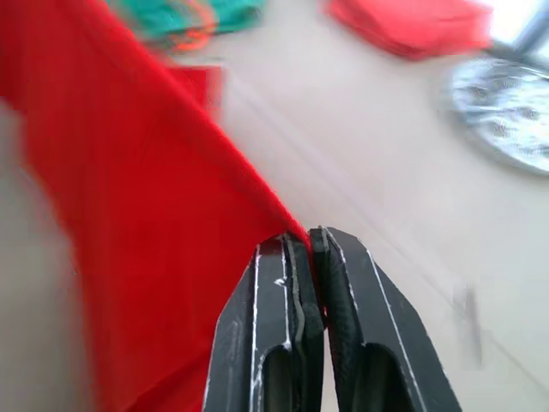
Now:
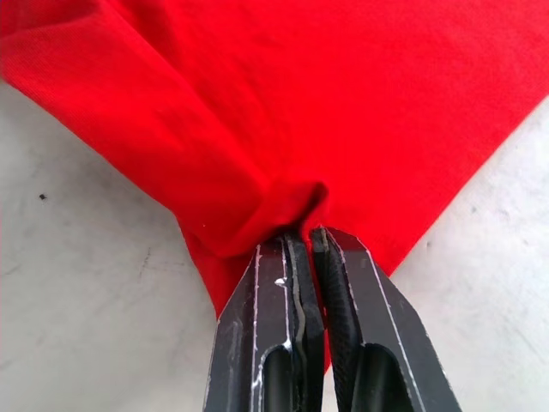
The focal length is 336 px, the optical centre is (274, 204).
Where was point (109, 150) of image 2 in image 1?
out of view
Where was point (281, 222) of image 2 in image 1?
moved
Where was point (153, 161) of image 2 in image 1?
out of view
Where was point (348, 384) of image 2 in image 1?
on the gripper
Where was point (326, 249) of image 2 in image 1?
on the gripper
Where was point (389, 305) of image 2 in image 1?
on the gripper
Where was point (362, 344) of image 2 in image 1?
on the gripper
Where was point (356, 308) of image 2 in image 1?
on the gripper
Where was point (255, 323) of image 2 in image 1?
on the gripper
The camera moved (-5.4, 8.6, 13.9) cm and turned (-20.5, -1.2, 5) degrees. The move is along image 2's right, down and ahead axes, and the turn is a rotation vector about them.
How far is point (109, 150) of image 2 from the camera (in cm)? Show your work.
In image 1: out of view, so can't triangulate
Estimated depth ≈ 8.9 cm
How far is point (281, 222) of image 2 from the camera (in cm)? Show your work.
In image 1: it moved, so can't triangulate
Estimated depth ≈ 8.5 cm
